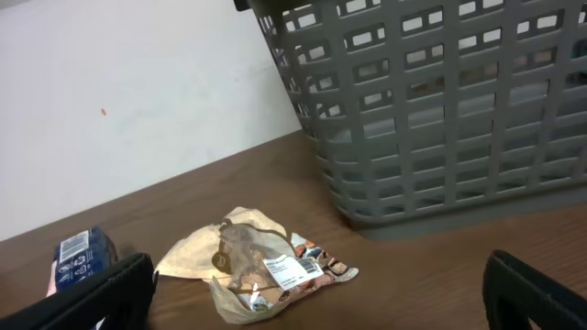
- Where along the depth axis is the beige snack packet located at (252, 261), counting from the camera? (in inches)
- roughly 12 in
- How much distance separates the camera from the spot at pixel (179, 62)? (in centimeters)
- roughly 54 cm
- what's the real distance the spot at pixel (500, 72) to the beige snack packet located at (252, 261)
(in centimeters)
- roughly 26 cm
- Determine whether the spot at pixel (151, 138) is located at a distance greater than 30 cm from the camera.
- yep
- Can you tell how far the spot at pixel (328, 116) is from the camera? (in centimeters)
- roughly 24 cm
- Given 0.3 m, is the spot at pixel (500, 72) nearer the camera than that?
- yep
